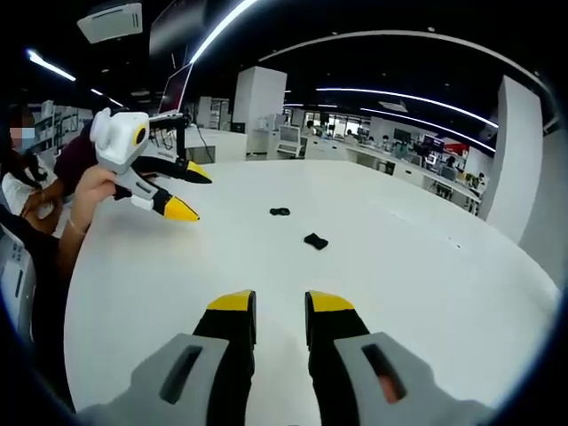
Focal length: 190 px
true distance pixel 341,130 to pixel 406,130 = 202 cm
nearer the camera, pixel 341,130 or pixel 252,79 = Pixel 252,79
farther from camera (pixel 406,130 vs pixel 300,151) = Pixel 406,130
